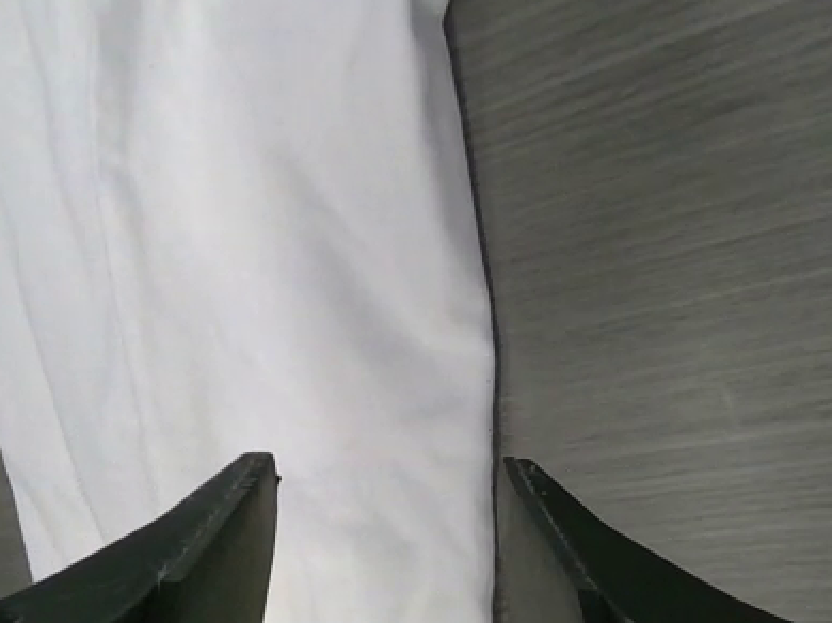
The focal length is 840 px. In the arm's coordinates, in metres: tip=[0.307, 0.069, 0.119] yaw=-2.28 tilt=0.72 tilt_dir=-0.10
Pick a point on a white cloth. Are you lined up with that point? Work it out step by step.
White cloth: pixel (184, 69)
Spot straight below the gripper: (553, 335)
Error right in the image ≈ -0.111 m
Error up in the image ≈ 0.073 m
Image right, in the arm's axes = (cos(yaw), sin(yaw)) = (cos(-2.28), sin(-2.28)) = (-0.651, -0.759)
Image up, in the arm's axes = (-sin(yaw), cos(yaw)) = (0.759, -0.651)
Move = error right * image right + error up * image up = -0.111 * (-0.651, -0.759) + 0.073 * (0.759, -0.651) = (0.128, 0.037) m
New position = tip + move = (0.307, 0.069) + (0.128, 0.037) = (0.435, 0.106) m
Distance to move = sqrt(0.128^2 + 0.037^2) = 0.133 m
Lined up (within 0.02 m)? 0.133 >= 0.02, so no
